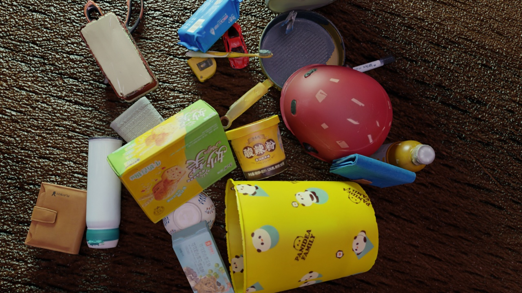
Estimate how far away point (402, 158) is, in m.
0.745
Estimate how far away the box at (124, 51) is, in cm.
77.5
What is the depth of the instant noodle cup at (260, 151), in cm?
79.0
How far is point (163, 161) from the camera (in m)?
0.693
